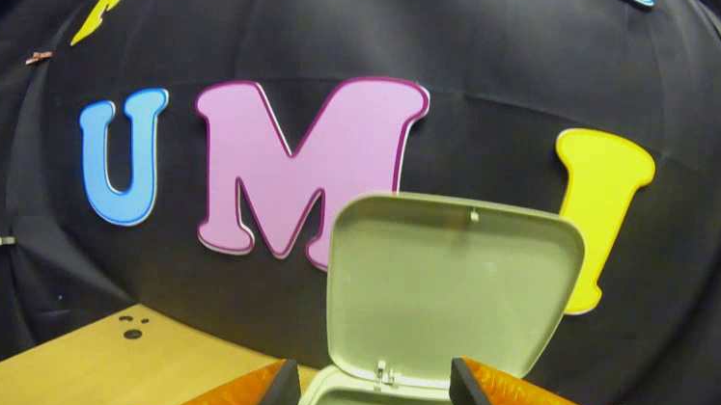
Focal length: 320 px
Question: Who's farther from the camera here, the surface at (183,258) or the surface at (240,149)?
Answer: surface at (183,258)

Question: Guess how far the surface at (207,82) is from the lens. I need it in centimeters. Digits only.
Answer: 42.2

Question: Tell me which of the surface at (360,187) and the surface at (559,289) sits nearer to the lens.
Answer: surface at (559,289)

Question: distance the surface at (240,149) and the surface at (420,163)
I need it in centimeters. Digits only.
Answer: 25.9

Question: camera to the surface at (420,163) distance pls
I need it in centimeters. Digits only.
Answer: 37.7

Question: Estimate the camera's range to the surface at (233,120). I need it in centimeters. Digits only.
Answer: 42.3

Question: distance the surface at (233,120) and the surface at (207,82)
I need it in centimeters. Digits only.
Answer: 9.8

